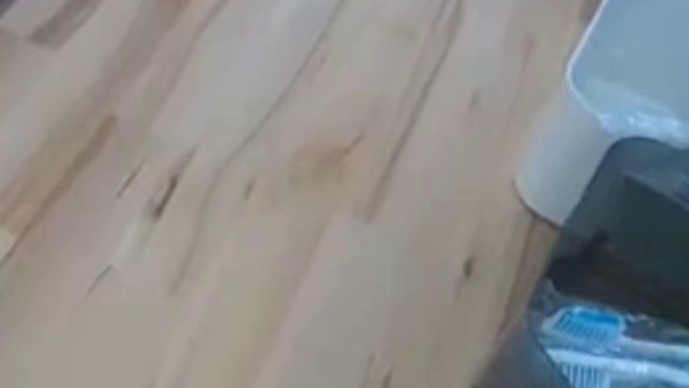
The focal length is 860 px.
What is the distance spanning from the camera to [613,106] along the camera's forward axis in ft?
1.68

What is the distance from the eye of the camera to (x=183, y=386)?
36.8cm

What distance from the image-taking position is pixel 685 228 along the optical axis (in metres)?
0.43

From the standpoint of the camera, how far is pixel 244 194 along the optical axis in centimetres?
44.2

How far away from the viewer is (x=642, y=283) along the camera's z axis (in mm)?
451

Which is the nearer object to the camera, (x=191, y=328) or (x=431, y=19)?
(x=191, y=328)

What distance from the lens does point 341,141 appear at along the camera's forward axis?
48.0cm

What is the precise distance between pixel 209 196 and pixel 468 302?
0.14m

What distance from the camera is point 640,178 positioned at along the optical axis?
1.393 feet

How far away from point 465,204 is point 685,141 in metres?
0.11

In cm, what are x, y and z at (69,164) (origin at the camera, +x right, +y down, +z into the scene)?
(-14.1, -1.5, 42.6)

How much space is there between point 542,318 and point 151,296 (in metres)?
0.17

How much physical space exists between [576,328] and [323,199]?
146 millimetres

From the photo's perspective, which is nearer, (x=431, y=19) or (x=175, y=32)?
(x=175, y=32)

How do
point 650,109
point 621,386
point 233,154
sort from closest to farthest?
point 621,386, point 233,154, point 650,109

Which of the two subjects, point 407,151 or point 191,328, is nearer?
point 191,328

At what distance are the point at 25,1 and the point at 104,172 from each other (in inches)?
5.33

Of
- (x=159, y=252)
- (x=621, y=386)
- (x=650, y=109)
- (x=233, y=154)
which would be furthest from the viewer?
(x=650, y=109)

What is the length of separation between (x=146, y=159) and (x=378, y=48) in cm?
16.7

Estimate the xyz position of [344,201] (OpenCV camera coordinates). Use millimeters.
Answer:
(-2, 5, 454)

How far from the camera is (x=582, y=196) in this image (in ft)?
1.38

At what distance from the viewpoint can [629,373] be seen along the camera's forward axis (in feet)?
1.19

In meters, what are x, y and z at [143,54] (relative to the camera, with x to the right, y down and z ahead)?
(-0.115, -0.080, 0.485)
